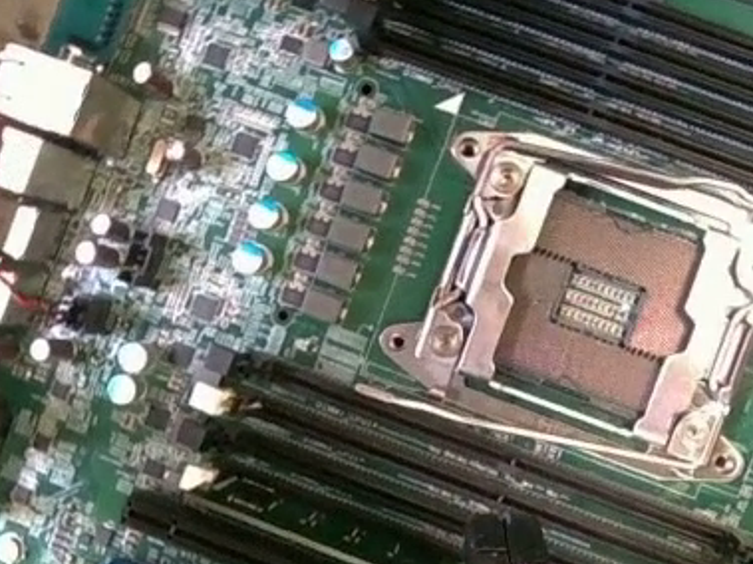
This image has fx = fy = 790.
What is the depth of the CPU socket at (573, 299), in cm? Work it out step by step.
True size: about 8.2 cm
Opposite edges: (447, 268), (752, 344)
Size in pixels = sqrt((752 - 447)^2 + (344 - 268)^2) = 314 px
Depth = focal length * true size / size in pixels = 790 * 8.2 / 314 = 20.6 cm
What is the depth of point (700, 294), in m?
0.206
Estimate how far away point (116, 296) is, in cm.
21.8
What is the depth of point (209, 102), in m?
0.217
